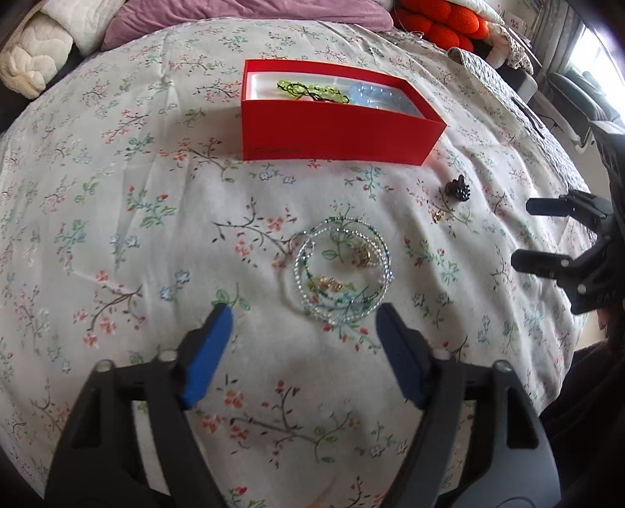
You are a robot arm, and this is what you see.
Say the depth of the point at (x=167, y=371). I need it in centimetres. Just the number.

6.2

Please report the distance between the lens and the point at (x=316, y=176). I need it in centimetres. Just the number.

18.2

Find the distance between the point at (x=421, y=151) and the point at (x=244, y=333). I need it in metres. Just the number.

0.215

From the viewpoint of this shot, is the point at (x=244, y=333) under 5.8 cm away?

nope

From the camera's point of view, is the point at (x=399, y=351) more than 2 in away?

yep

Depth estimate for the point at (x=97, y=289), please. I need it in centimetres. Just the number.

11.3

